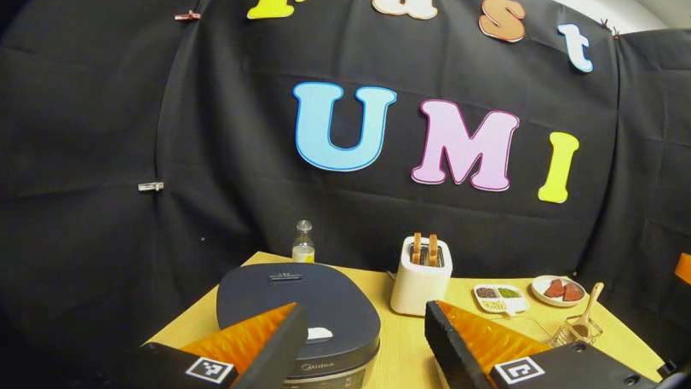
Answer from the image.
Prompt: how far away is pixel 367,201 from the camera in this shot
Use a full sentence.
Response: In this image, the depth of pixel 367,201 is roughly 0.850 m.

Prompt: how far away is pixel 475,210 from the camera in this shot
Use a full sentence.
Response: In this image, the depth of pixel 475,210 is roughly 0.783 m.

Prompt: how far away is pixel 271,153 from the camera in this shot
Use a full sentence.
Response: In this image, the depth of pixel 271,153 is roughly 0.862 m.

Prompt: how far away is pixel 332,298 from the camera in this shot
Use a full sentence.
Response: In this image, the depth of pixel 332,298 is roughly 0.400 m.

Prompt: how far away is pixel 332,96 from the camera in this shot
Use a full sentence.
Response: In this image, the depth of pixel 332,96 is roughly 0.815 m.

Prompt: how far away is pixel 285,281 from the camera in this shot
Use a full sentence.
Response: In this image, the depth of pixel 285,281 is roughly 0.434 m.

